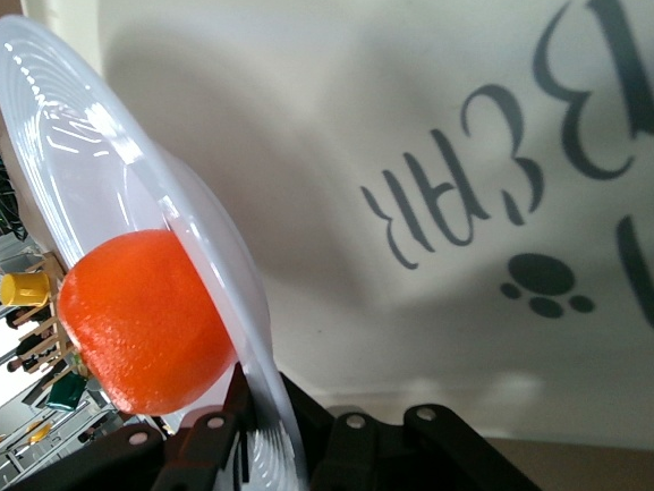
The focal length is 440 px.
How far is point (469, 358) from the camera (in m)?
0.140
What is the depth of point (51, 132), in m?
0.193
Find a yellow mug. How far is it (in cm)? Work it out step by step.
Position in the image: (22, 288)
Endpoints: (24, 273), (24, 305)
Size in pixels = 305 − 273 = 32 px
Real size ≈ 6.4 cm
Depth = focal length × real size ÷ size in pixels = 440 × 6.4 ÷ 32 = 88.0 cm
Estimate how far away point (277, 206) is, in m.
0.175
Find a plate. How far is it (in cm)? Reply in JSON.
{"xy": [102, 183], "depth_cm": 21.4}
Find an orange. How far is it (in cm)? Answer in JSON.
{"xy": [139, 316], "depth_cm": 13.8}
